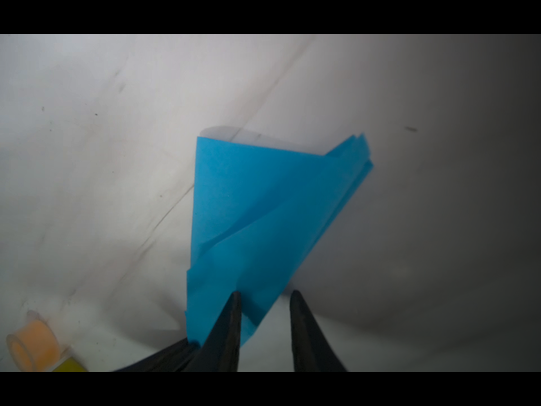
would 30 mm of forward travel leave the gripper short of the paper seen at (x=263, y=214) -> No
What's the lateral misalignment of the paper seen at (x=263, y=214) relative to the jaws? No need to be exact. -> Best guess: 1 mm right.
